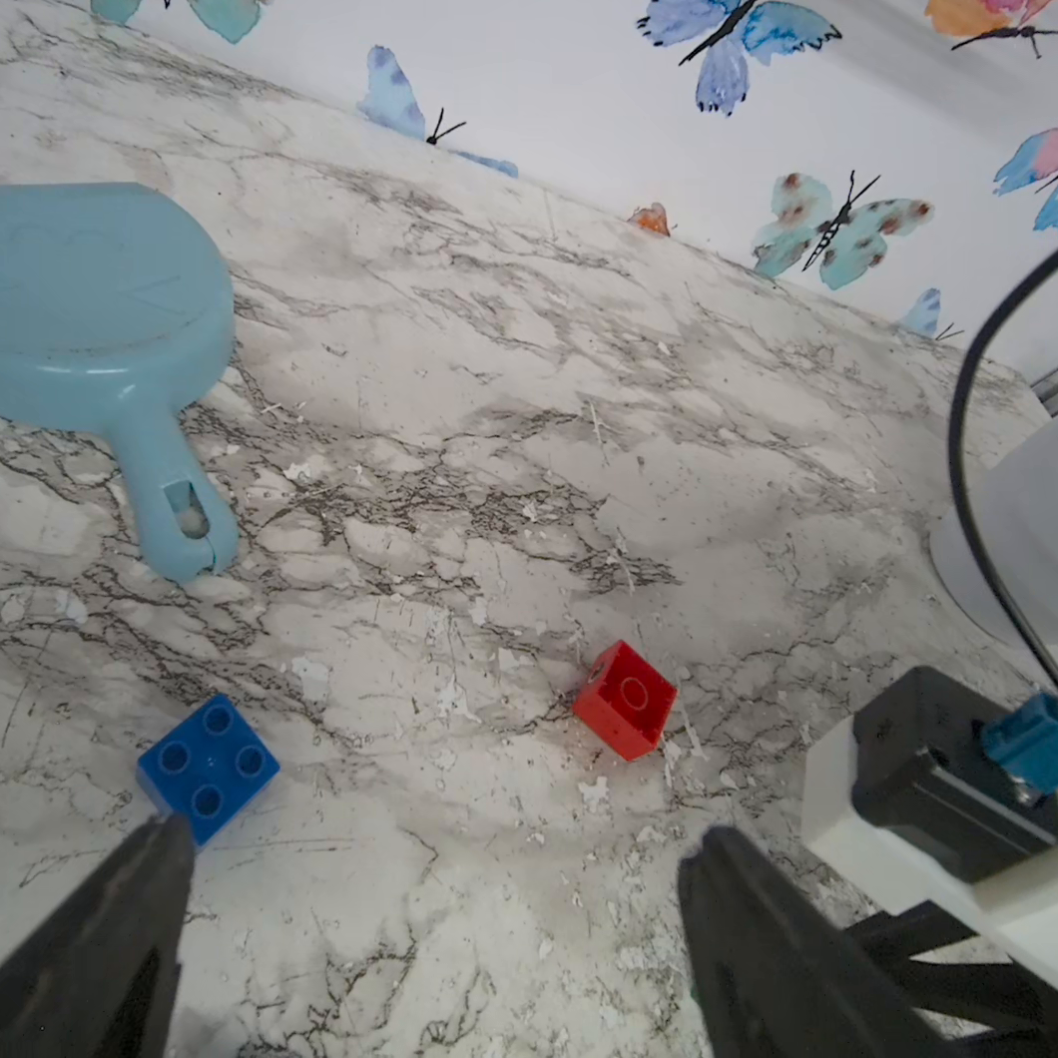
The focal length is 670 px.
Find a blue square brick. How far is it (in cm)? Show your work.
Location: (213, 765)
Opposite edges: (174, 729), (241, 809)
Apparent size = √((241 − 174)² + (809 − 729)²) = 104 px
Real size ≈ 3.1 cm
Distance = focal length × real size / apparent size = 670 × 3.1 / 104 = 20.0 cm
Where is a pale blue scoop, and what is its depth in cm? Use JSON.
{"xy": [53, 298], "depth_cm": 27.2}
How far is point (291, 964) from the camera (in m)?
0.21
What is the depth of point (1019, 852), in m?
0.14
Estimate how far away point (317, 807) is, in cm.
23.2
